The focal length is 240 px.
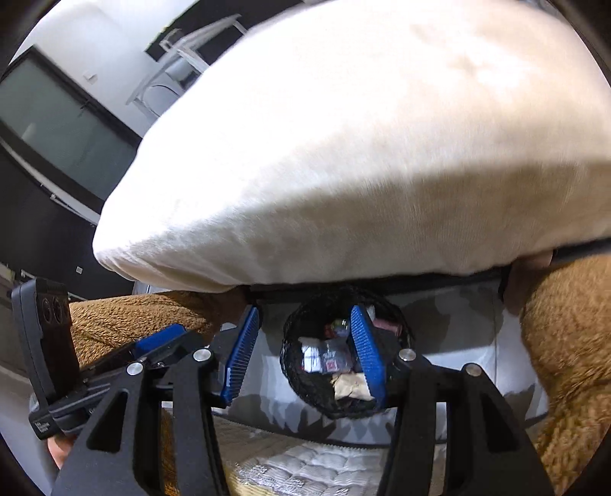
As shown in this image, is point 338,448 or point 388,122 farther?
point 338,448

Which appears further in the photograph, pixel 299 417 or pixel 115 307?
pixel 299 417

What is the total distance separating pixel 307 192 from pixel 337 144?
0.04m

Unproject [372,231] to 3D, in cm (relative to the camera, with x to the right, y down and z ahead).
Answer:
(5.0, -1.6, 16.2)

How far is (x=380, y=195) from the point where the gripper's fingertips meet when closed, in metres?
0.09

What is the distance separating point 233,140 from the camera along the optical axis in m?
0.19

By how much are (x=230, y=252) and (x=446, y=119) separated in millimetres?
204

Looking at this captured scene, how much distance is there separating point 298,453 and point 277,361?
1.048 ft

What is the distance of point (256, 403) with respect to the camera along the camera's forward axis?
562 mm

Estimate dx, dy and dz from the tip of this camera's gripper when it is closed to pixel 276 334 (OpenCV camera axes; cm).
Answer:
(-7.2, 18.8, 49.0)

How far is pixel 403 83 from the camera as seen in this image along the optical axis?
11.9cm

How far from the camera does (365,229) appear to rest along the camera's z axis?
162mm

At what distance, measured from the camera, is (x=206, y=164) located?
0.628 ft

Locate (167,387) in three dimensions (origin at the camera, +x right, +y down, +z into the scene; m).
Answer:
(-0.048, 0.047, 0.063)

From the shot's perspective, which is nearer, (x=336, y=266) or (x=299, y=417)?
(x=336, y=266)

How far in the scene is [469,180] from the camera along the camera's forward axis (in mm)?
106

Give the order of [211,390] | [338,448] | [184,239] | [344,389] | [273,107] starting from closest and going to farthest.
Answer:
[211,390]
[273,107]
[184,239]
[338,448]
[344,389]

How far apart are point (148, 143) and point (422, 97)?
21.68 inches

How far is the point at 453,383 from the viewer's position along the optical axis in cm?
6.1

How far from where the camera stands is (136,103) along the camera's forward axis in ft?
3.05

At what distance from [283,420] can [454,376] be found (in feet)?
1.99

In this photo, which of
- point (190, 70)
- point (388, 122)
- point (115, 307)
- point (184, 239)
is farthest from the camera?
point (190, 70)

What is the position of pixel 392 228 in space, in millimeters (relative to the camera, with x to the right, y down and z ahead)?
(63, -18, 156)

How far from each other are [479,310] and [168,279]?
603 millimetres

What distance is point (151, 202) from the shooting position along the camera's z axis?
232mm

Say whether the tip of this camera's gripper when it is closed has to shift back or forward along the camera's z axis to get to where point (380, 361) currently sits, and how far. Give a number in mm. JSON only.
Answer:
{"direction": "back", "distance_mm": 52}

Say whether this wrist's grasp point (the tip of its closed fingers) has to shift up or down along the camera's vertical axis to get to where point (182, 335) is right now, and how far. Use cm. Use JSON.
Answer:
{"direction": "down", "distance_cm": 2.3}
